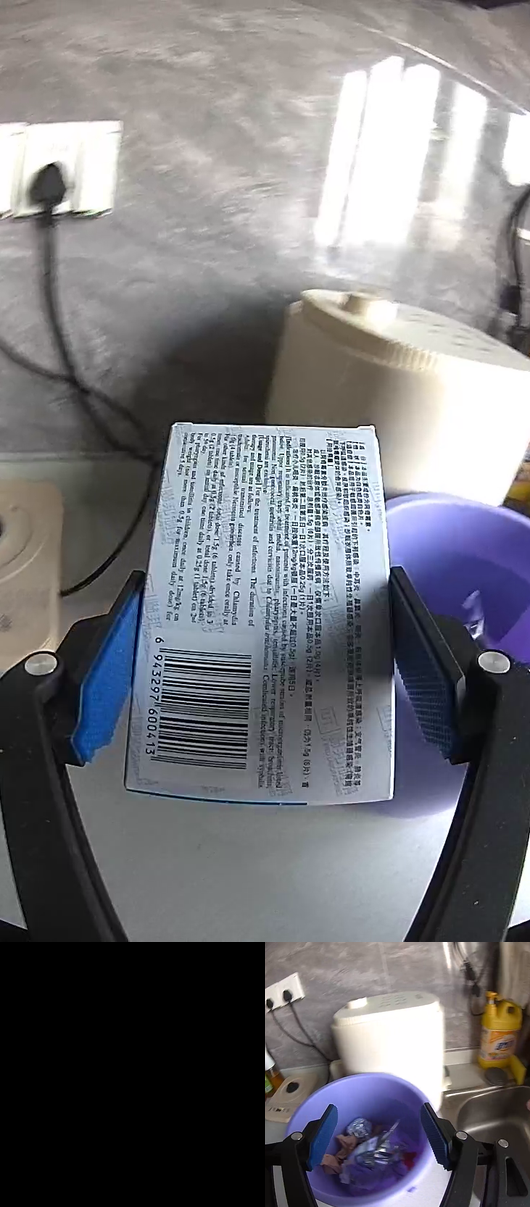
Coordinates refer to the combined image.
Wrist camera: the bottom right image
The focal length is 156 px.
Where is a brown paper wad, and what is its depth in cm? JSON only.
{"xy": [348, 1144], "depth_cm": 24.9}
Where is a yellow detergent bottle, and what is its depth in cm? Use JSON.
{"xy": [500, 1033], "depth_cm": 33.5}
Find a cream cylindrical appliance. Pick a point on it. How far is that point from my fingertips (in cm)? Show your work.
Where the fingertips would meet: pixel (379, 1107), depth ≈ 12.9 cm
Cream cylindrical appliance: pixel (391, 1038), depth ≈ 21.9 cm
Forward = object depth − fingertip depth = 21.9 − 12.9 = 9.0 cm
Right of the fingertips ≈ 1.7 cm
Down from the fingertips ≈ -7.4 cm
Distance = √(forward² + right² + down²) = √(9.0² + 1.7² + (-7.4)²) = 11.8 cm
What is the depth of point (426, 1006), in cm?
20.4
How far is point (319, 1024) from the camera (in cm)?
46.2
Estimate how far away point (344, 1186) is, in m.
0.191
